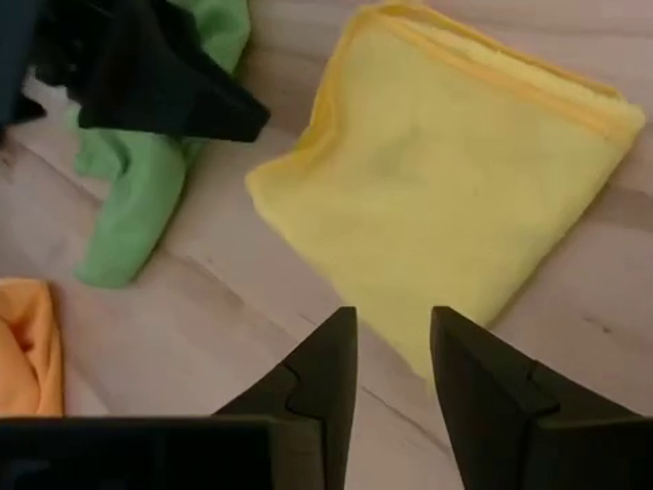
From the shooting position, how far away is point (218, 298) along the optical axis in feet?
1.012

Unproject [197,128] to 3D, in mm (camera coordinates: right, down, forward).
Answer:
(-64, -58, 225)

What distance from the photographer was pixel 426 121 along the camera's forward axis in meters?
0.236

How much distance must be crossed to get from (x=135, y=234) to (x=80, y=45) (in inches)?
6.70

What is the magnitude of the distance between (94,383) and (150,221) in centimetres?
15.3

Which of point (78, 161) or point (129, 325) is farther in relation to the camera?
point (78, 161)

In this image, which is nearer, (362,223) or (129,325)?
(362,223)

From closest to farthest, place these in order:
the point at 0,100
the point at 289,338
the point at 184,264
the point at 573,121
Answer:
the point at 0,100, the point at 573,121, the point at 289,338, the point at 184,264

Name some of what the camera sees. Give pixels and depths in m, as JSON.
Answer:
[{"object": "towel", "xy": [444, 162], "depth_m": 0.227}]

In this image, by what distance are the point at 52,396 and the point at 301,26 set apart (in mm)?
367

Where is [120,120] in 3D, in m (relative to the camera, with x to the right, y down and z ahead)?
(-0.097, -0.059, 0.215)

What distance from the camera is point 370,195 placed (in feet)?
0.815

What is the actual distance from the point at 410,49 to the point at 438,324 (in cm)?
18.2

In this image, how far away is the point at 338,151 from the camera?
0.259 metres

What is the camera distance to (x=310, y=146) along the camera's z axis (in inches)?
10.16

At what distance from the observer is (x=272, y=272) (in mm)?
284

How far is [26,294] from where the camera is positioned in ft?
1.364

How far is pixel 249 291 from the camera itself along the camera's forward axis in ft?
0.961
